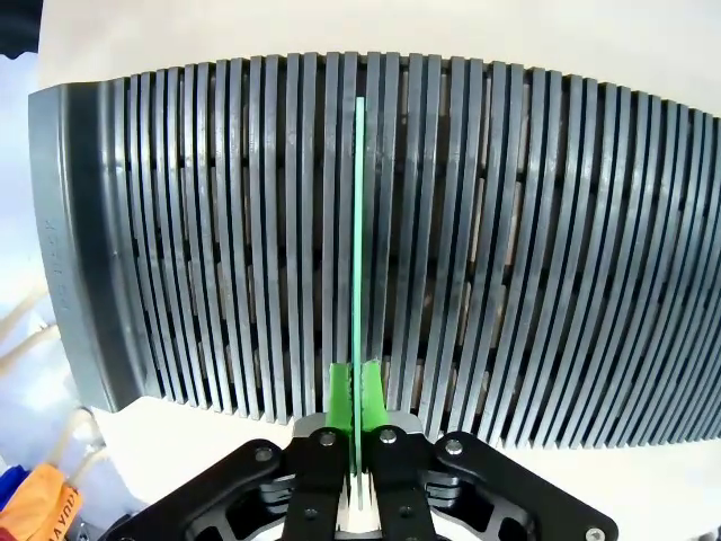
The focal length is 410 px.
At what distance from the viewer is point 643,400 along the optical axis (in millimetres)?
172

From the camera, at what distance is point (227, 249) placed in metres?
0.174

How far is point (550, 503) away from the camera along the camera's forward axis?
0.079 meters

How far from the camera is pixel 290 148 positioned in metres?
0.156

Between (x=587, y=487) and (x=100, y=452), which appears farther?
(x=100, y=452)

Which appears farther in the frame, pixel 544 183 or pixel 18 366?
pixel 18 366

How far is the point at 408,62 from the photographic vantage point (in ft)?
0.471

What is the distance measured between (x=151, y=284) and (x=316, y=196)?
96 millimetres

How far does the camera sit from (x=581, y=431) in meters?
0.184

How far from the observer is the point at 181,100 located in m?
0.157

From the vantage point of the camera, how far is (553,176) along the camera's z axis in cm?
14.4

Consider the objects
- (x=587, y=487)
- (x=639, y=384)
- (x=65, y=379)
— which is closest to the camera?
(x=639, y=384)

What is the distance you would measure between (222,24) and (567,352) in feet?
0.731

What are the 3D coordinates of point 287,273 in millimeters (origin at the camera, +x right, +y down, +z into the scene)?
(-31, -1, 174)

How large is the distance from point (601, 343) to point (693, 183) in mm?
86

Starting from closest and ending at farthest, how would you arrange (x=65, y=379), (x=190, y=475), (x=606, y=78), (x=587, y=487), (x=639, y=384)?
1. (x=606, y=78)
2. (x=639, y=384)
3. (x=587, y=487)
4. (x=190, y=475)
5. (x=65, y=379)

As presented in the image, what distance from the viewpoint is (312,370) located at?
190 mm

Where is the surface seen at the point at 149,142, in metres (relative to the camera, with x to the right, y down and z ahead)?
(-0.096, -0.061, 0.162)

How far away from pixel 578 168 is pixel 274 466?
151mm

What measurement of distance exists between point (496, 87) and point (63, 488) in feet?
6.934

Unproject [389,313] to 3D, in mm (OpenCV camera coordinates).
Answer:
(13, 16, 179)

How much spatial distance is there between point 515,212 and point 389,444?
10.4 cm
